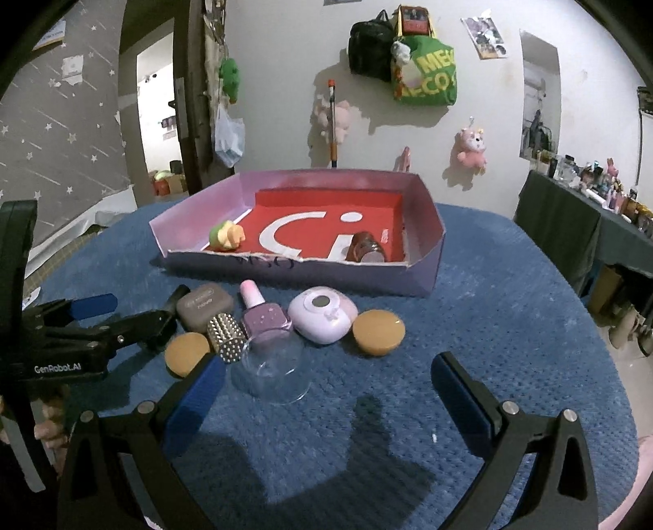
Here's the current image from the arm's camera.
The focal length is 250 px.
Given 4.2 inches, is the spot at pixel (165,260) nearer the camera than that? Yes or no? no
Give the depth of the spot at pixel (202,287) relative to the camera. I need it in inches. ~8.5 inches
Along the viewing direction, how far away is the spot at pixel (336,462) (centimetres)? ~11.2 centimetres
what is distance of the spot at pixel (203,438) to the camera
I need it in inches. ~4.8 inches
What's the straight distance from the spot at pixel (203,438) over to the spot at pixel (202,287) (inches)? ~5.5 inches
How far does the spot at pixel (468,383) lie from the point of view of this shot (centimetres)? ~7.6 centimetres
